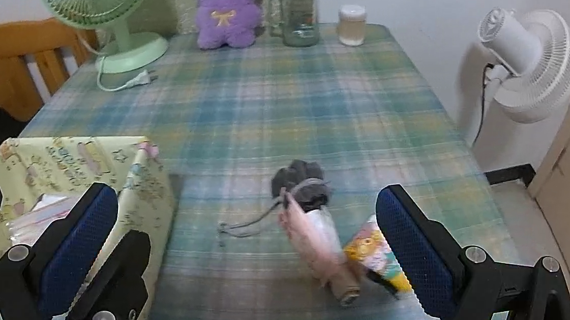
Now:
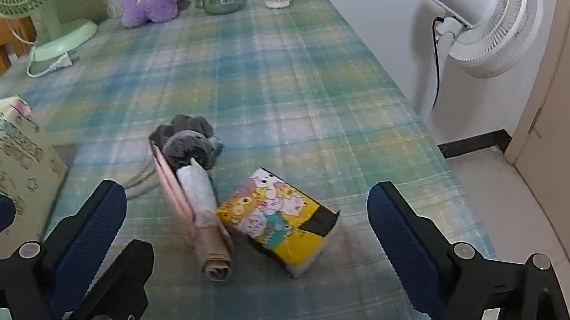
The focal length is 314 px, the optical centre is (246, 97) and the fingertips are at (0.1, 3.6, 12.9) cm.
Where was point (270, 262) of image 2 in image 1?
[382, 289]
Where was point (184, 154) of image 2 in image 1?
[312, 199]
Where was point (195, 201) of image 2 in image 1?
[329, 242]
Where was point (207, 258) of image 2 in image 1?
[347, 290]
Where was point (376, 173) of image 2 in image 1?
[452, 217]
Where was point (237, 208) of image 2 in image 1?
[362, 247]
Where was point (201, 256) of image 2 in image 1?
[339, 288]
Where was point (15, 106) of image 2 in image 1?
[144, 148]
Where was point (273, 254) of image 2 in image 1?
[388, 283]
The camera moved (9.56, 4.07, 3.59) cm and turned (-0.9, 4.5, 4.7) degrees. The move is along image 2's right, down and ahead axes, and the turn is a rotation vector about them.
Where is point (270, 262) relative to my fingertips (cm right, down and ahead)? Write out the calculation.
In image 1: (382, 289)
Lens distortion: too large to triangulate
Depth ≈ 19.2 cm
Right of the camera ≈ 1.7 cm
Down from the camera ≈ 11.2 cm
Offset = (right, down, depth) - fingertips = (1.7, 11.2, 19.2) - (0.1, 3.6, 12.9) = (1.6, 7.6, 6.3) cm
Between the fingers? no
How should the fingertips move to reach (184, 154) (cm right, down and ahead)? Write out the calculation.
In image 1: (312, 199)
Lens distortion: small
Without the rotation = (312, 199) rotated by (0.9, -4.5, -4.7) degrees = (294, 188)
Parallax in x = 294 - 184 = 110 px
Pixels from centre = 294 - 246 = 48 px
Depth = (focal length * move right - pixels from centre * move ahead) / parallax = (314 * 9.56 - 48 * 3.59) / 110 = (3001.84 - 172.32) / 110 = 2829.52 / 110 = 25.7 cm
Right of the camera = (x - centre x) * depth / focal length = (184 - 246) * 25.7 / 314 = -5.1 cm
Down from the camera = (y - centre y) * depth / focal length = (154 - 97) * 25.7 / 314 = 4.7 cm
Offset = (right, down, depth) - fingertips = (-5.1, 4.7, 25.7) - (0.1, 3.6, 12.9) = (-5.2, 1.1, 12.8) cm
Between the fingers? no
